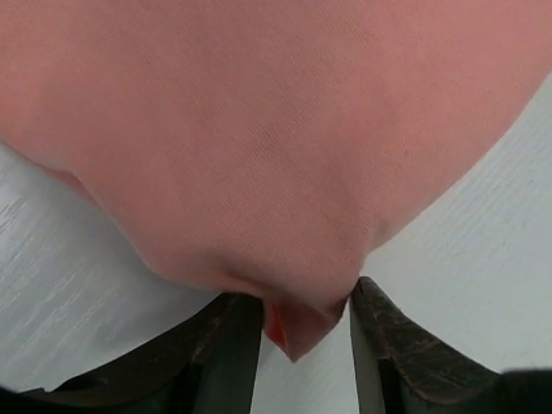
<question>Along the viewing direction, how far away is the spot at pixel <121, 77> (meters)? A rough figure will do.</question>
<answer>0.11m.</answer>
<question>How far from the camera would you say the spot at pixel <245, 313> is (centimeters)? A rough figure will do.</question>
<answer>13cm.</answer>
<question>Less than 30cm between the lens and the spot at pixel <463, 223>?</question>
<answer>Yes.</answer>
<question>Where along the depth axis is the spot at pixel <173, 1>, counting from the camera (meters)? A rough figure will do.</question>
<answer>0.11m.</answer>
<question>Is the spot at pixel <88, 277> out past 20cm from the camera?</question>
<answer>No.</answer>
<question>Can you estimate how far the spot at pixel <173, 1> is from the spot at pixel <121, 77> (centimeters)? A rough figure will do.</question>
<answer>2cm.</answer>
